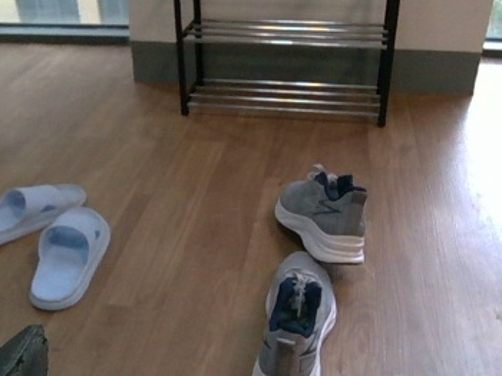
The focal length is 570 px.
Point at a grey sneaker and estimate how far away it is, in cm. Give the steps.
Pixel: (300, 297)
Edges: (267, 325), (323, 339)
Apparent size = √((323 − 267)² + (339 − 325)²) = 58 px
Physical size ≈ 7.4 cm
Distance = focal length × physical size / apparent size = 570 × 7.4 / 58 = 72.7 cm
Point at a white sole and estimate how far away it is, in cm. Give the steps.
Pixel: (329, 247)
Edges: (276, 220), (363, 259)
Apparent size = √((363 − 276)² + (259 − 220)²) = 95 px
Physical size ≈ 16.9 cm
Distance = focal length × physical size / apparent size = 570 × 16.9 / 95 = 101.4 cm
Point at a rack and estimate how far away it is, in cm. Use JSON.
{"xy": [357, 99], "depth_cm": 156.7}
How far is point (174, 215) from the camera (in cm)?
107.4
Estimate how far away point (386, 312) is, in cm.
84.7
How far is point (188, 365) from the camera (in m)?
0.77
